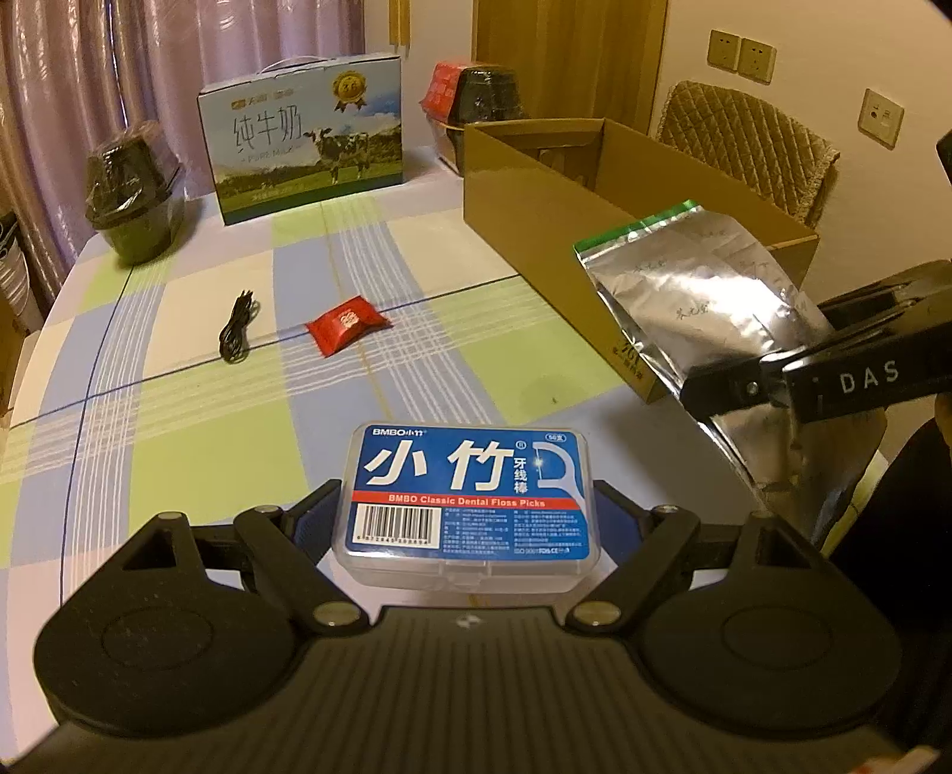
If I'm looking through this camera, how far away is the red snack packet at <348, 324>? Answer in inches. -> Looks like 14.3in.
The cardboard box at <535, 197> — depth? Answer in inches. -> The cardboard box at <535, 197> sits about 14.3in away.
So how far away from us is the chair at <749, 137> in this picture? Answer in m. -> 0.639m, roughly.
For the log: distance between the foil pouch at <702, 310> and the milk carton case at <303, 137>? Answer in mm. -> The distance is about 529mm.
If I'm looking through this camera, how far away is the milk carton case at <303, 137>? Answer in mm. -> 484mm or so.
